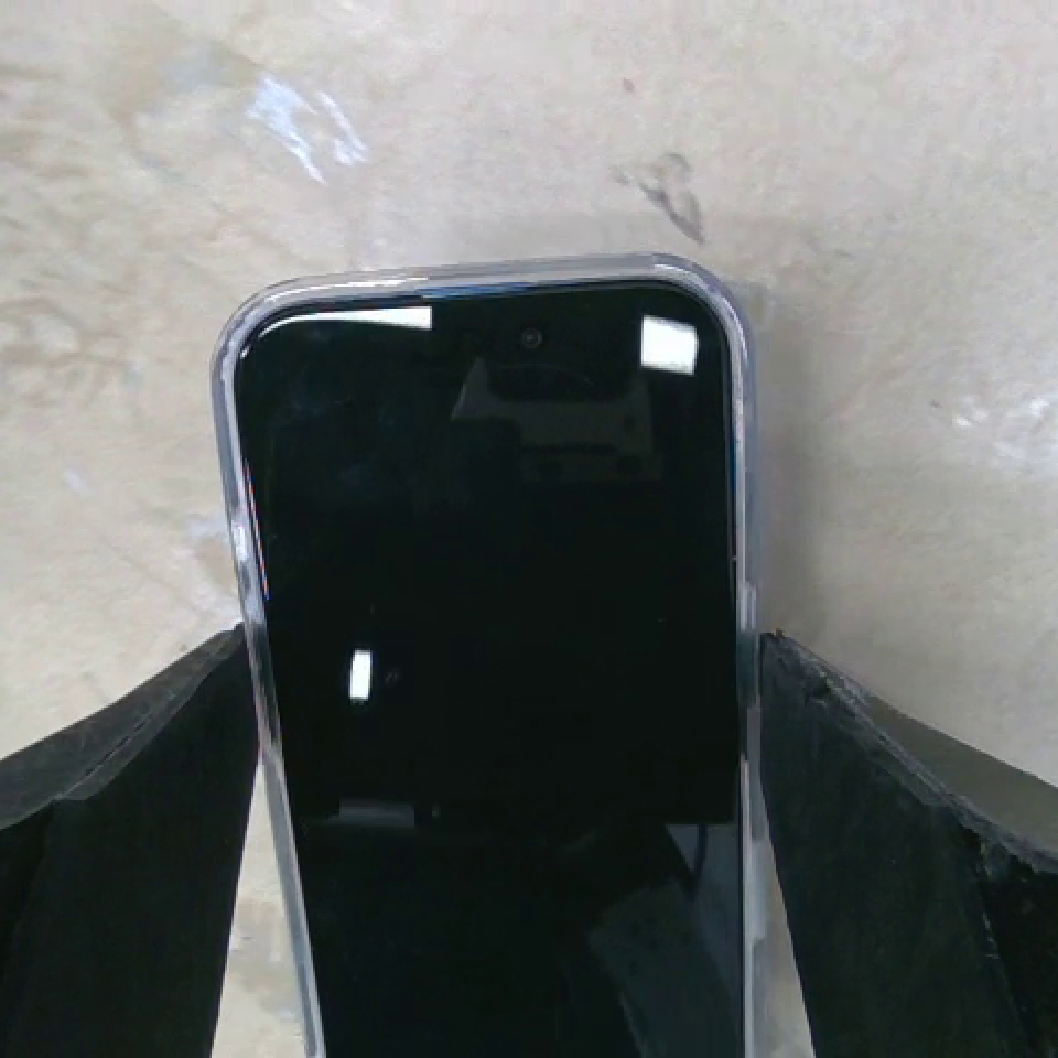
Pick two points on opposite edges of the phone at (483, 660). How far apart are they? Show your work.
True span ≈ 7.3 cm
Opposite edges: (251, 665), (755, 655)
Apparent span = sqrt((755 - 251)^2 + (665 - 655)^2) = 504 px
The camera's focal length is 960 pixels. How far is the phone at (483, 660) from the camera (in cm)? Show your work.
Depth = focal length * true span / apparent span = 960 * 7.3 / 504 = 13.9 cm
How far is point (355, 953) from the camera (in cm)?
15.1
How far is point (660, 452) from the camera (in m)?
0.131
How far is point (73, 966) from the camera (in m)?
0.079
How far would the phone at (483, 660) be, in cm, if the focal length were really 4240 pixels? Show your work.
Depth = focal length * true span / apparent span = 4240 * 7.3 / 504 = 61.4 cm
